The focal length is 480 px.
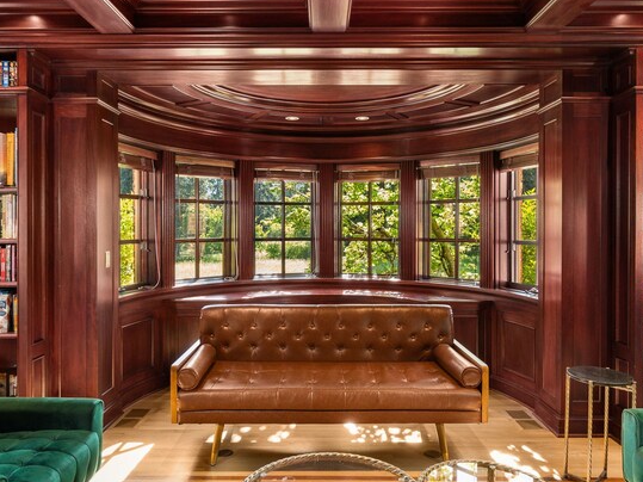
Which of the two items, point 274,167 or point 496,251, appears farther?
point 274,167

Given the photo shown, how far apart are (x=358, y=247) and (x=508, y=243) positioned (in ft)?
5.63

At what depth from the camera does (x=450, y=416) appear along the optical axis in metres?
2.85

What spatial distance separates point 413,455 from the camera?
121 inches

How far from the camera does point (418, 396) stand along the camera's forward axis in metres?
2.86

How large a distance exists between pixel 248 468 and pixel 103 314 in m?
1.61

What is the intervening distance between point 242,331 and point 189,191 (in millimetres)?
2068

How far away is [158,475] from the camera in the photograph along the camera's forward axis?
2813mm

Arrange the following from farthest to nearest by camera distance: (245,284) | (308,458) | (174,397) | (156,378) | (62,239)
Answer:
(245,284) → (156,378) → (62,239) → (174,397) → (308,458)

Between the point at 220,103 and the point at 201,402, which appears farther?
the point at 220,103

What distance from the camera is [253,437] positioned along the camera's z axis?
3361 millimetres

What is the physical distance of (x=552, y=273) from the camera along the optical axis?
11.6ft

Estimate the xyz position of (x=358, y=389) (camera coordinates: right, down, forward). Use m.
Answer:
(0.22, 0.90, 2.89)

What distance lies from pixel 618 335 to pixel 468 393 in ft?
4.35

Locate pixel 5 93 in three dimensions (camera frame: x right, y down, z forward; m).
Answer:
(-2.09, -0.97, 3.17)

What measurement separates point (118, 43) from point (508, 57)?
2.68 m

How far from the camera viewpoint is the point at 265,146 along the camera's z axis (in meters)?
5.42

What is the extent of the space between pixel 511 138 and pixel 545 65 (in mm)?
981

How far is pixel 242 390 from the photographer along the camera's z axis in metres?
2.87

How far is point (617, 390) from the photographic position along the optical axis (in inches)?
131

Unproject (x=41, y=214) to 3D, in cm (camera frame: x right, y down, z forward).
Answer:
(-196, -19, 335)

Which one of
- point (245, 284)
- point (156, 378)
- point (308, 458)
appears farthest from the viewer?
point (245, 284)

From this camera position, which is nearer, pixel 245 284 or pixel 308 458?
pixel 308 458
